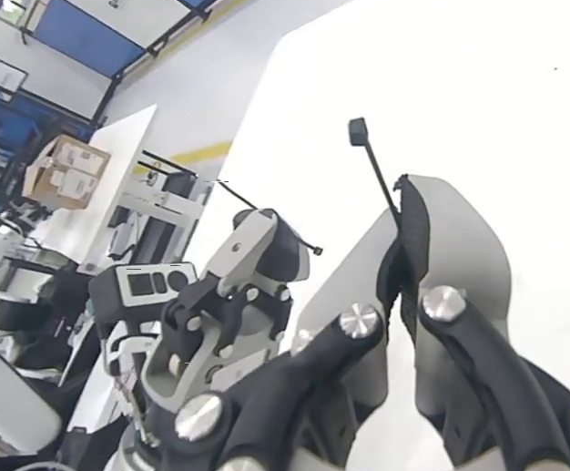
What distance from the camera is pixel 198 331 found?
253 mm

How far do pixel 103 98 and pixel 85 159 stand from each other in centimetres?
376.8

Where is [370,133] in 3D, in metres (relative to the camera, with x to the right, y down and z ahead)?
(0.097, -0.112, 0.439)

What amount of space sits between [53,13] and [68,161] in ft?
11.30

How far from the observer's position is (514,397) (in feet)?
0.20

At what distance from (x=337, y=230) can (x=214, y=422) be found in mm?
363

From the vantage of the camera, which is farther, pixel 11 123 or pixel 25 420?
pixel 11 123

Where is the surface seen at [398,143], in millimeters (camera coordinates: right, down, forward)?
(117, -93, 397)

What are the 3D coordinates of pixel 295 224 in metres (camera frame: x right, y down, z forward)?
(0.021, -0.014, 0.497)

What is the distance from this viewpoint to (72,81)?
195.64 inches

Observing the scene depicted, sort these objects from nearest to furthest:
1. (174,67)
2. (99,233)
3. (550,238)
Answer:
(550,238) → (99,233) → (174,67)

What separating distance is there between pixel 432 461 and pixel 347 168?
29.5cm

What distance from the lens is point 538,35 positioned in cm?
29.6

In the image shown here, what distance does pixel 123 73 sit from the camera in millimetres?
5046

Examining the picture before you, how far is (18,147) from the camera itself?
4289mm

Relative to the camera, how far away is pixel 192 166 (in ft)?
9.07

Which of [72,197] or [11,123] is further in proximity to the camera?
[11,123]

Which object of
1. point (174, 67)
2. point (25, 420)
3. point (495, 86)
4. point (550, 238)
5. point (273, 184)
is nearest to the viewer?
point (550, 238)

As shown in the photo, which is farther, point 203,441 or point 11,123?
point 11,123

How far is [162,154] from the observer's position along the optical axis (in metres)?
3.27

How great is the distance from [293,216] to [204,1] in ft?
11.98

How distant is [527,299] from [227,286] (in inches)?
7.37

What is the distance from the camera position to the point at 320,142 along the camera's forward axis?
0.51m
